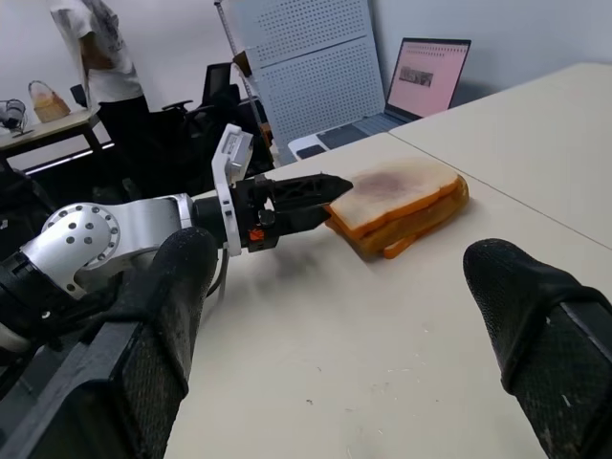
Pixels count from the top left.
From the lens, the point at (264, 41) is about 125.0 cm away.
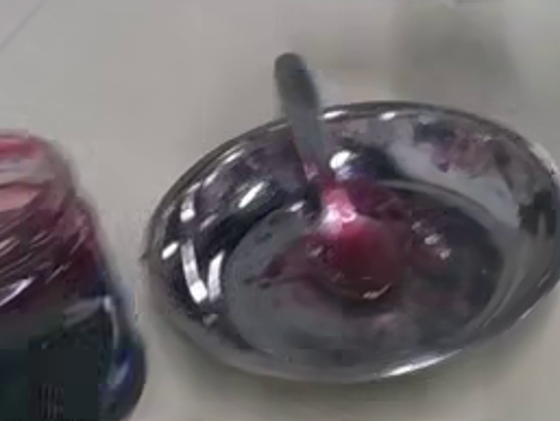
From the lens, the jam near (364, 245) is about 30.0 cm away.
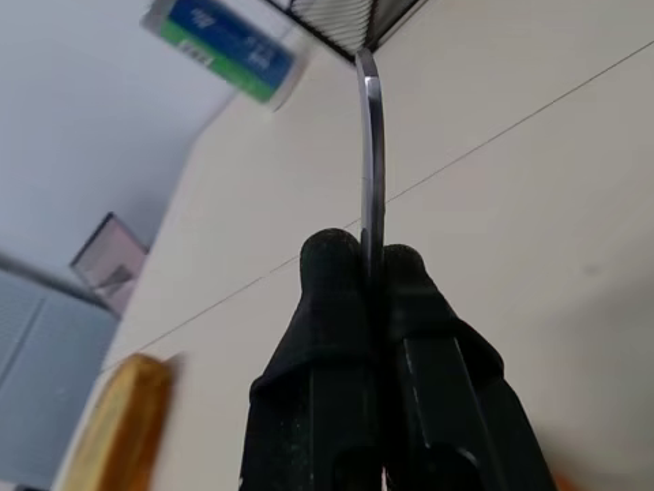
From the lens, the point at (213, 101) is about 75.2 cm away.
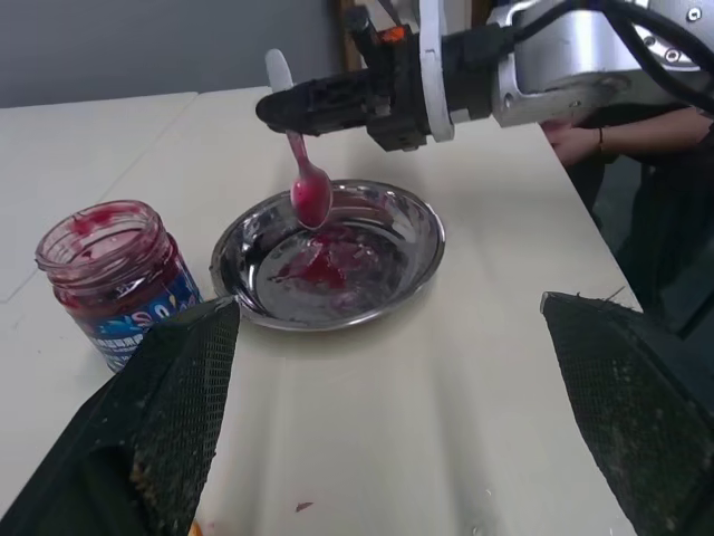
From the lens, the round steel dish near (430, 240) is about 26.6 cm away.
